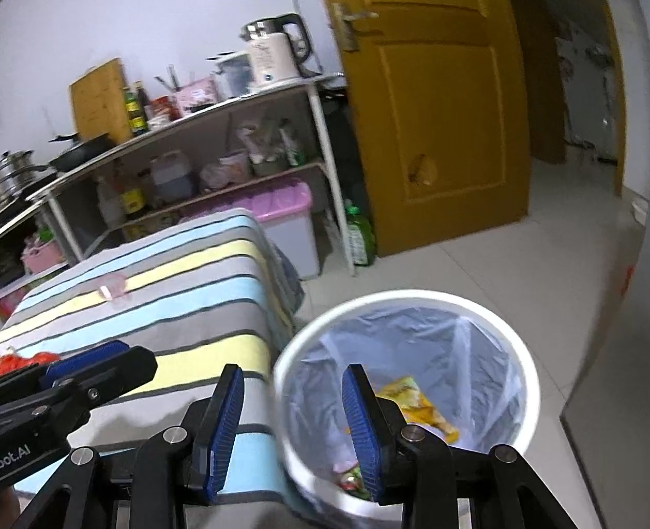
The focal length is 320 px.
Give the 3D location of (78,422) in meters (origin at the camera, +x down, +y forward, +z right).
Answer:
(0.060, 0.085, -0.096)

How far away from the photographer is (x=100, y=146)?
977 millimetres

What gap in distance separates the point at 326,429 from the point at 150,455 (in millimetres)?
325

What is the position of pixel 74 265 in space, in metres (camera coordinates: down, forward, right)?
(-0.022, 0.956, -0.967)

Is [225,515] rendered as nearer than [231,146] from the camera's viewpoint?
Yes

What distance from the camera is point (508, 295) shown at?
0.983 m

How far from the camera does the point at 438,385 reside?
37.2 cm

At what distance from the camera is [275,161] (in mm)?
1221

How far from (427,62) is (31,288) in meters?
1.917

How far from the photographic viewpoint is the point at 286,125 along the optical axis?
1192mm

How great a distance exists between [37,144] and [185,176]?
0.939 meters

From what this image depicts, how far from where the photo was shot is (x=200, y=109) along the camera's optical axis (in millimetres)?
854

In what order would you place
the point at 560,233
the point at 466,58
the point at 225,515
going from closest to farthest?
the point at 225,515
the point at 466,58
the point at 560,233

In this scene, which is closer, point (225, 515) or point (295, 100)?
point (225, 515)

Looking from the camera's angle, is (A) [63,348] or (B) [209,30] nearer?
(A) [63,348]

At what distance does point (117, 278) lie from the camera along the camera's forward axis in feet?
1.240

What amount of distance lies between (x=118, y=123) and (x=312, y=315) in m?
1.158

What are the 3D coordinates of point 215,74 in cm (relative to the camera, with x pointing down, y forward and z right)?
(-73.9, 101.1, -39.3)

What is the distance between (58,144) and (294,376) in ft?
5.491

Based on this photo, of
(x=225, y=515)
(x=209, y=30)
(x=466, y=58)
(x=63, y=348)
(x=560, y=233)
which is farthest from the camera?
(x=560, y=233)

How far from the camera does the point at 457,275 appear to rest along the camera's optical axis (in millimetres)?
1127

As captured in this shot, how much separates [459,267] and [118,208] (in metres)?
1.455

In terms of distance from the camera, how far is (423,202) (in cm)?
121.4
